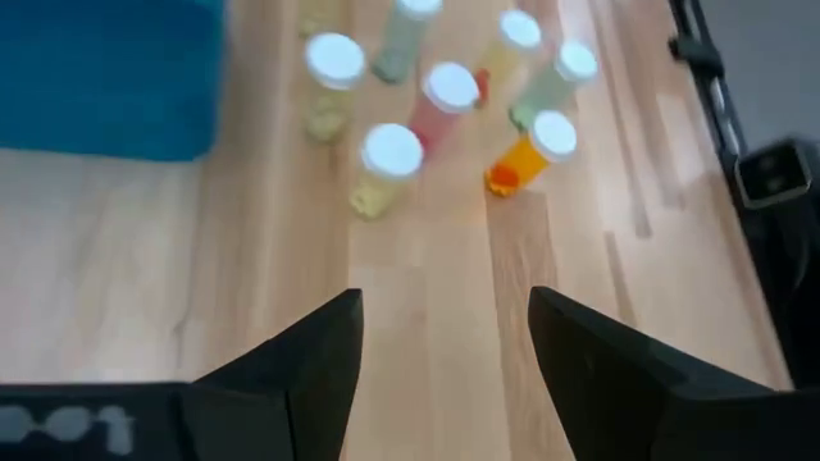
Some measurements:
> Does the extended centerline of the gripper come within 28 mm of the bottles @ (441, 95)?
no
> How far in front of the tool tip does the bottles @ (441, 95) sit along the tool axis, ignoring sideways offset? (in millimeters) Answer in a sentence.
In the gripper's forward direction, the gap from the tips to the bottles @ (441, 95) measures 124 mm.
> Estimate the gripper-frame move that brings the fingertips to the basket @ (104, 77). (in millimeters) Answer in a sentence.
For the tool tip to get to the basket @ (104, 77), move it 176 mm to the left, 59 mm up and 139 mm forward.
